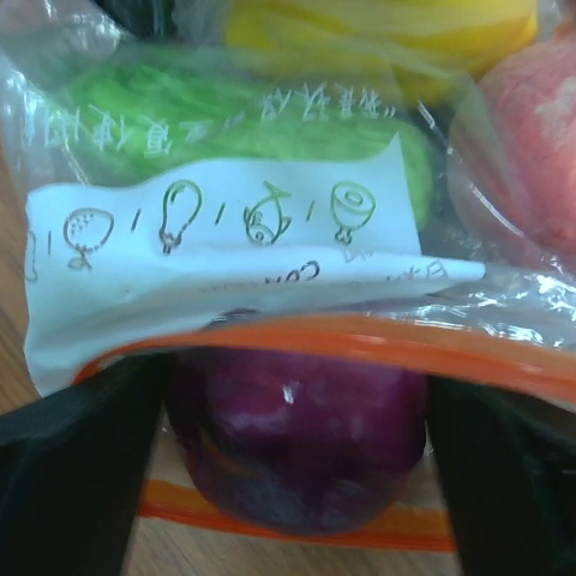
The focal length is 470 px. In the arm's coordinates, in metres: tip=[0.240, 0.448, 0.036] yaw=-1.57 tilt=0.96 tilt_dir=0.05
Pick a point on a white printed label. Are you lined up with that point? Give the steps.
White printed label: pixel (153, 258)
Going straight down, the gripper lands at: (289, 352)
Offset right in the image ≈ -0.025 m
Offset up in the image ≈ 0.022 m
Image right, in the arm's axes = (cos(yaw), sin(yaw)) = (cos(-1.57), sin(-1.57)) = (0.001, -1.000)
Image up, in the arm's axes = (-sin(yaw), cos(yaw)) = (1.000, 0.001)
Move = offset right * image right + offset up * image up = -0.025 * (0.001, -1.000) + 0.022 * (1.000, 0.001) = (0.022, 0.025) m
New position = tip + move = (0.240, 0.448) + (0.022, 0.025) = (0.262, 0.473) m
Distance to move = sqrt(0.022^2 + 0.025^2) = 0.033 m
Lined up (within 0.02 m)? 0.033 >= 0.02, so no
